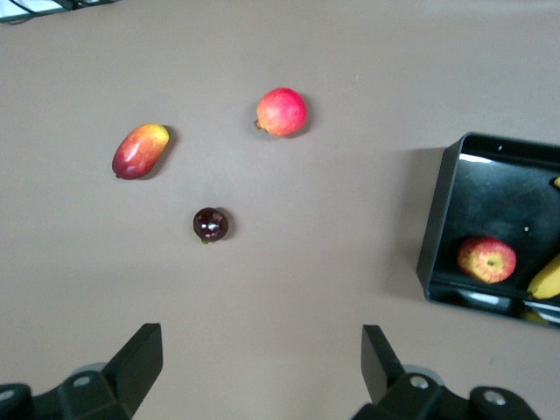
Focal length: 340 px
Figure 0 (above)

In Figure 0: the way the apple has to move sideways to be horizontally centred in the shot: left.
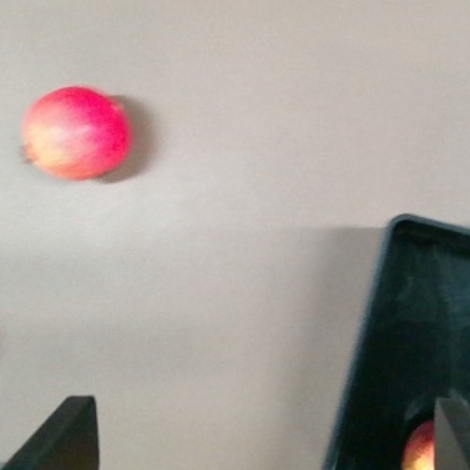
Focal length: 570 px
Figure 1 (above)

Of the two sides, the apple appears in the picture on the left.
